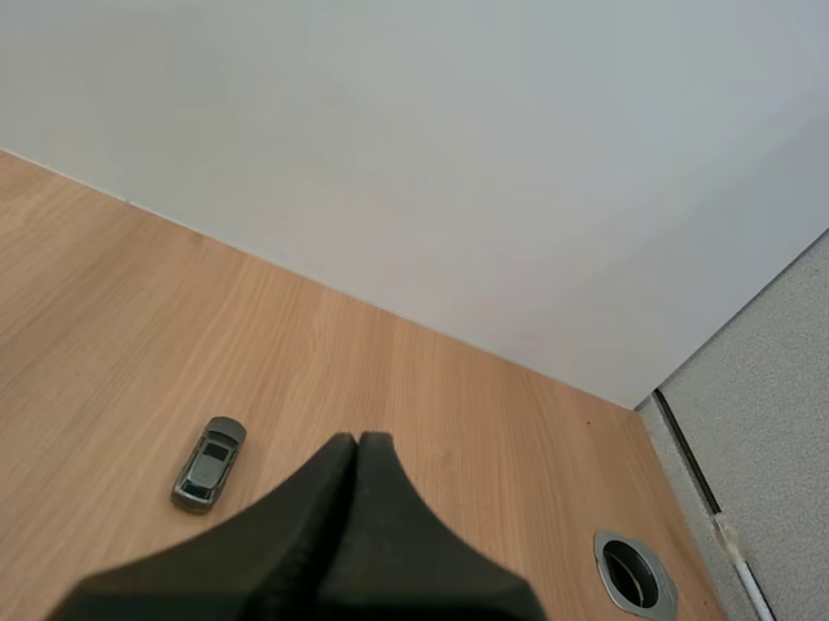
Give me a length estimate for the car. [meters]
0.064 m
